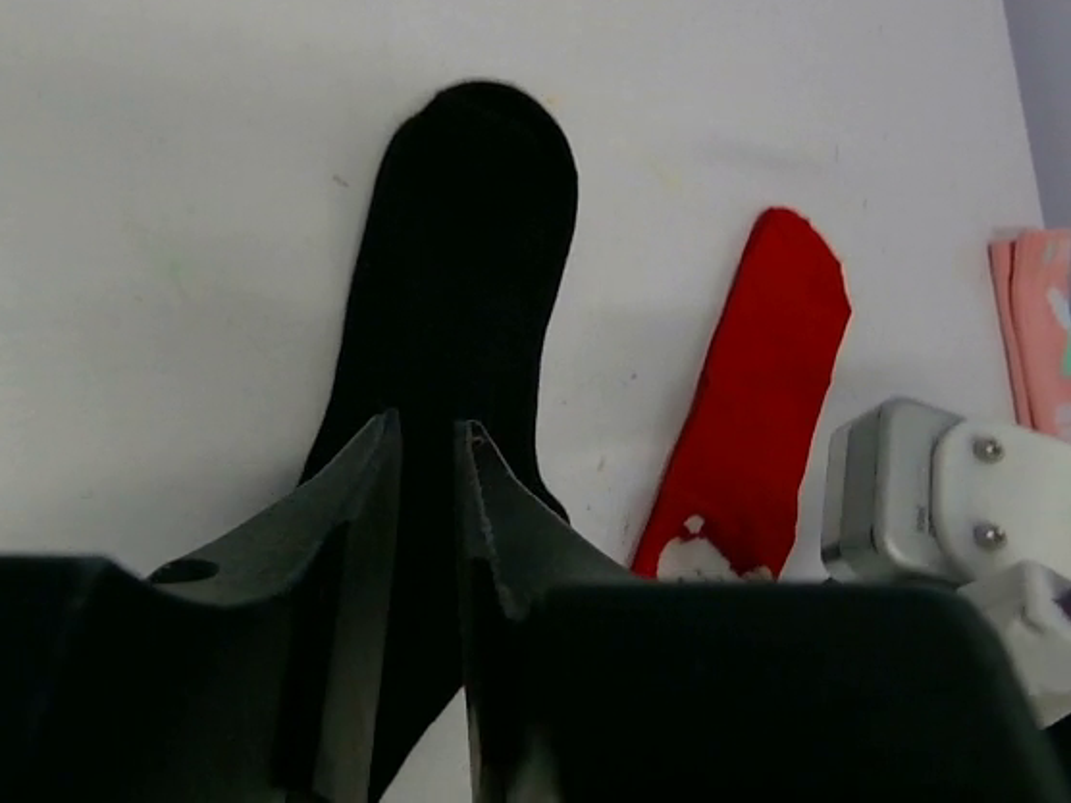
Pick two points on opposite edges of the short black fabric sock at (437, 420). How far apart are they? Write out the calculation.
True size ≈ 21.2 cm
Edges: (425, 728), (450, 90)
Apparent size = sqrt((450 - 425)^2 + (728 - 90)^2) = 638 px
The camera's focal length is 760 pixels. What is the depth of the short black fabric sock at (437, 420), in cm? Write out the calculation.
Depth = focal length * true size / apparent size = 760 * 21.2 / 638 = 25.3 cm
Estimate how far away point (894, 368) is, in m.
0.434
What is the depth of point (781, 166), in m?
0.397
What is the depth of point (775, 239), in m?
0.377
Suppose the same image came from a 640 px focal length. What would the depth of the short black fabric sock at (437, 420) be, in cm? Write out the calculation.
Depth = focal length * true size / apparent size = 640 * 21.2 / 638 = 21.3 cm
